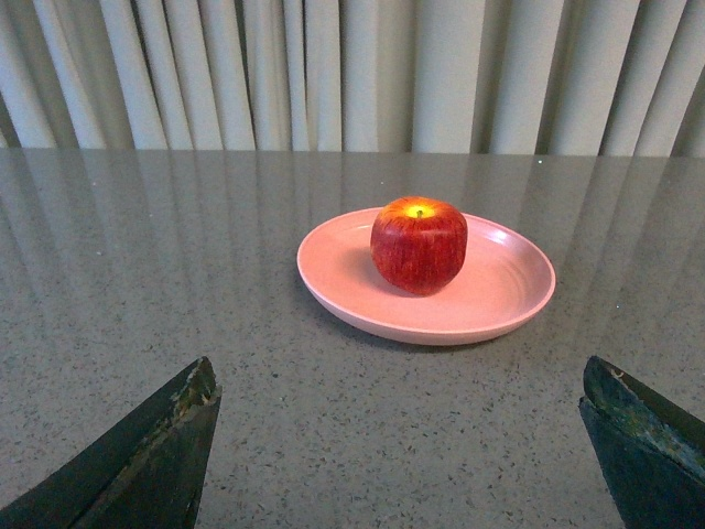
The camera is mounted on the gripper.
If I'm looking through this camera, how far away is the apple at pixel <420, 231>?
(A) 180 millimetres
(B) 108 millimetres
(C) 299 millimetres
C
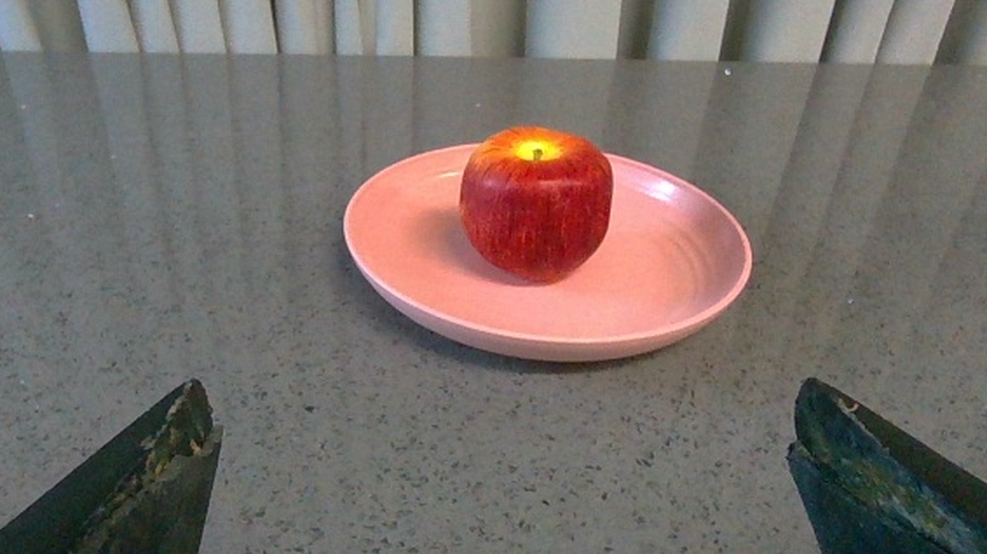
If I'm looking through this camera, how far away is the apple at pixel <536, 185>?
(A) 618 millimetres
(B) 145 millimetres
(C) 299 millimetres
C
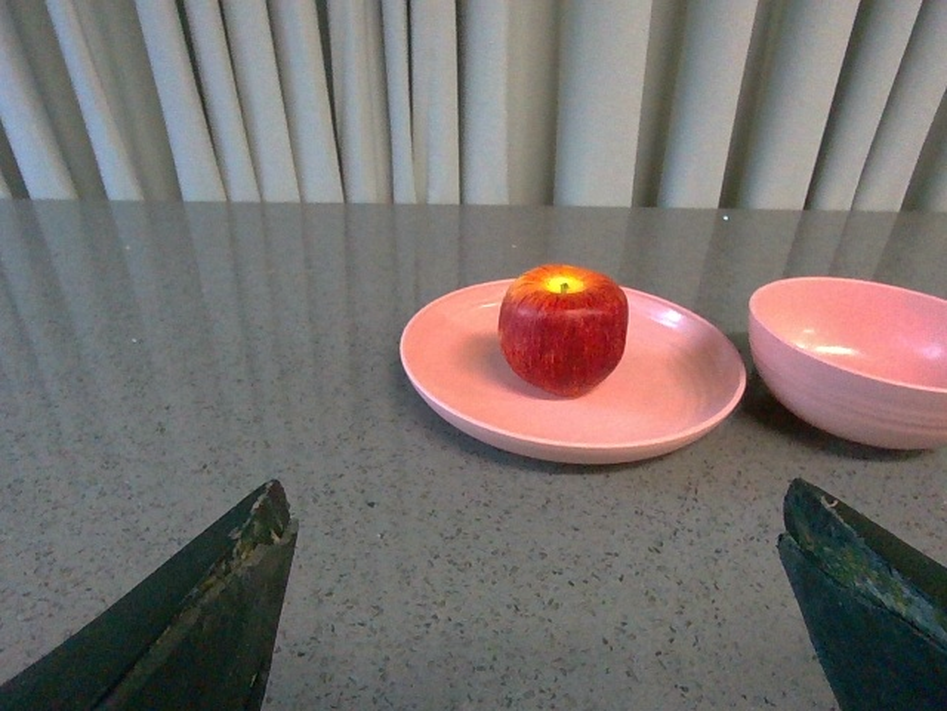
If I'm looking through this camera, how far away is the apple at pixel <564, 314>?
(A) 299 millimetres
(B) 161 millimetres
A
